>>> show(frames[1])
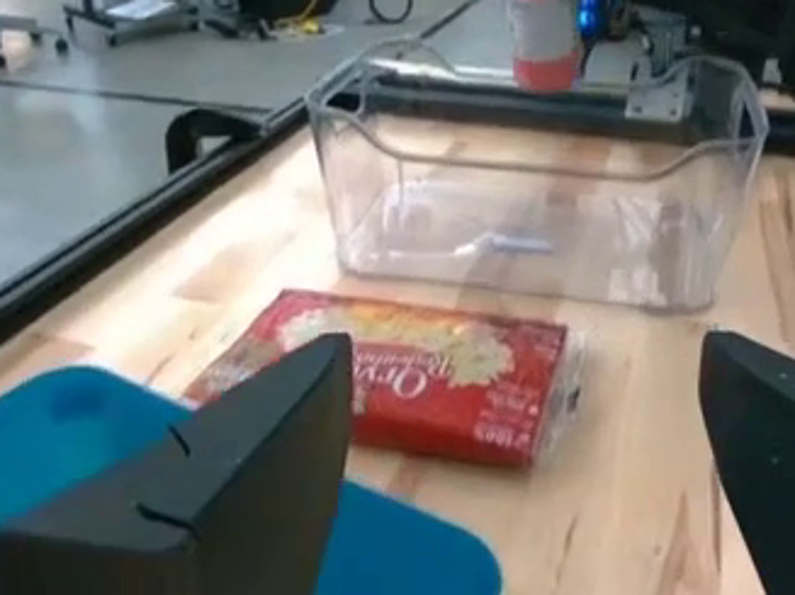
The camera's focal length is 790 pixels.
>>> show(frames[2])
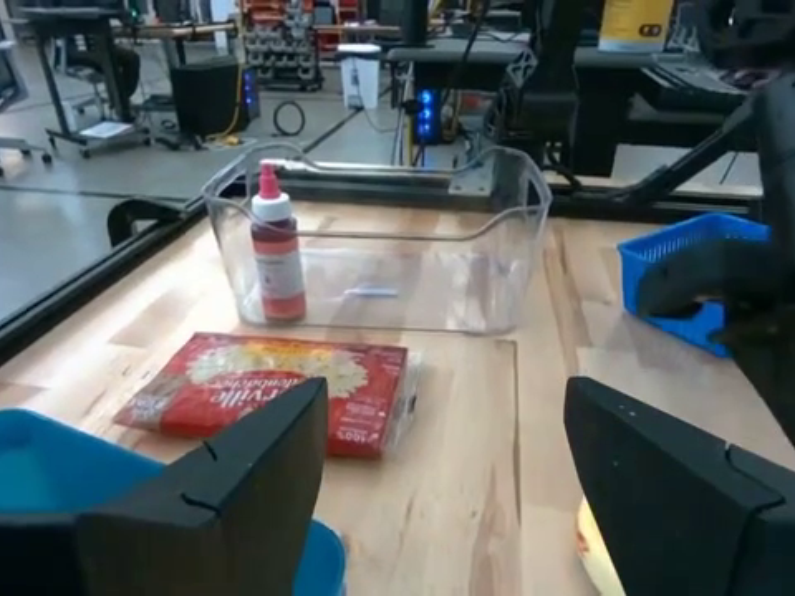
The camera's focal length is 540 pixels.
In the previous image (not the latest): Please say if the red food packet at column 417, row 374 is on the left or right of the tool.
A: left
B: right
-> A
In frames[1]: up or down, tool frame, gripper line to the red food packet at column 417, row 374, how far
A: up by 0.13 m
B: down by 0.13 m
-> B
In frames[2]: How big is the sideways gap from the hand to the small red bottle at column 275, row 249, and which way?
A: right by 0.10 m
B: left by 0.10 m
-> B
